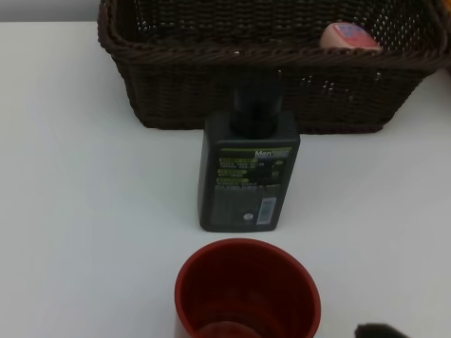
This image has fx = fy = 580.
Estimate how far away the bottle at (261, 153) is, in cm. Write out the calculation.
Real span ≈ 6.7 cm
Edge pixels: (202, 148), (295, 157)
Span in the image = √((295 - 202)² + (157 - 148)²) = 93 px
Depth = focal length · real span / span in the image = 580 · 6.7 / 93 = 41.8 cm
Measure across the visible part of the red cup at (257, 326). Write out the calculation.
Real span ≈ 8.0 cm
Edge pixels: (176, 326), (317, 326)
Span in the image = 317 - 176 = 141 px
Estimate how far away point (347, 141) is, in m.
0.55
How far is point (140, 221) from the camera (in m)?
0.48
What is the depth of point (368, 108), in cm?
51.9
